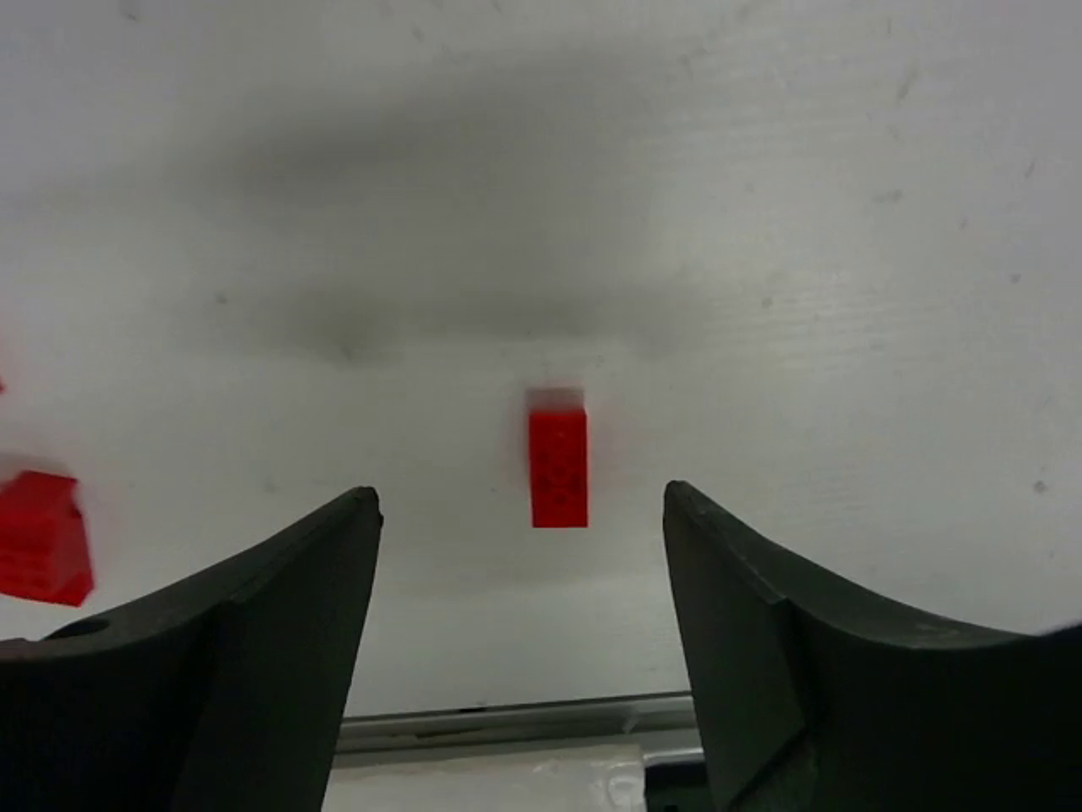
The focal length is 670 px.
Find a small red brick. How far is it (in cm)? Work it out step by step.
Position in the image: (558, 467)
Opposite edges: (558, 410), (558, 526)
Span in the image = 526 − 410 = 116 px
True span ≈ 3.3 cm
Depth = focal length × true span ÷ span in the image = 670 × 3.3 ÷ 116 = 19.1 cm
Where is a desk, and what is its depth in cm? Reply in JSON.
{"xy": [812, 254], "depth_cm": 16.5}
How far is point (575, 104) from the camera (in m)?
0.147
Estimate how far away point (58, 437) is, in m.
0.193
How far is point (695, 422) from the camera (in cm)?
19.0
